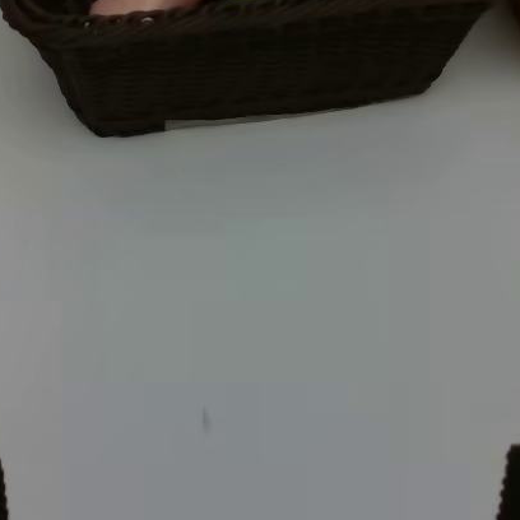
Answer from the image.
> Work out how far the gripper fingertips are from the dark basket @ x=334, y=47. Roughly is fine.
37 cm
